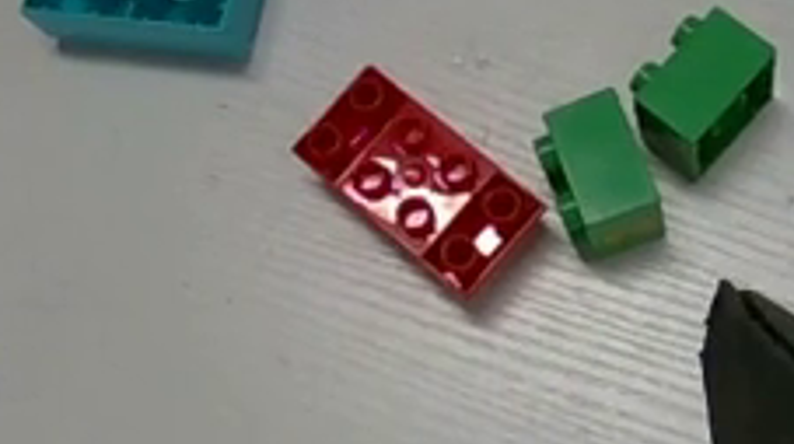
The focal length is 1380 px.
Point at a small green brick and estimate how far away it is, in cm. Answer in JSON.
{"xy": [711, 85], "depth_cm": 33.1}
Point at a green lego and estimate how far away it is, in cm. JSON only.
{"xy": [592, 162], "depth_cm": 33.2}
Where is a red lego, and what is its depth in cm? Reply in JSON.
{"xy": [414, 180], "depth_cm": 35.2}
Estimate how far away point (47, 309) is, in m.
0.385
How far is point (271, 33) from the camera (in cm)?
39.8
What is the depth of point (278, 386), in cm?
36.4
